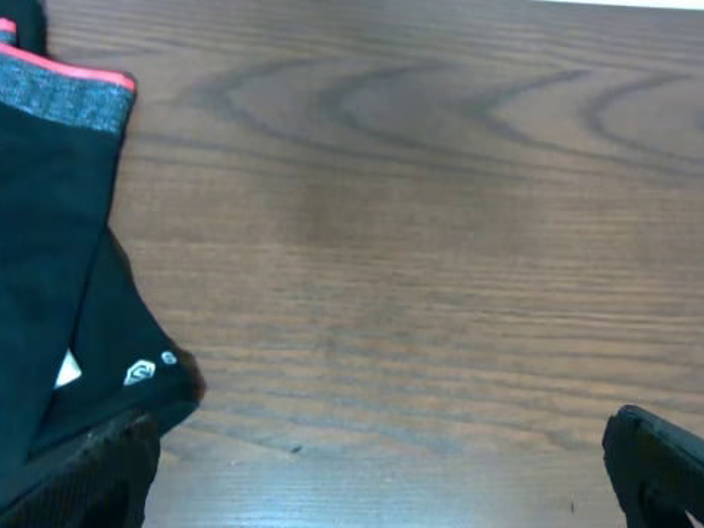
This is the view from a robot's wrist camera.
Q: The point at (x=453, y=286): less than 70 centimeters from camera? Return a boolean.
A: true
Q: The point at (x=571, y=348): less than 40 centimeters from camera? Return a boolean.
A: true
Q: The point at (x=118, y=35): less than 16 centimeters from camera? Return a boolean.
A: false
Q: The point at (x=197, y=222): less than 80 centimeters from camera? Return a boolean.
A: true
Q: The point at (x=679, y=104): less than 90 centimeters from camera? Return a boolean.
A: true
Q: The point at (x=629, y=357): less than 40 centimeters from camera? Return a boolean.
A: true
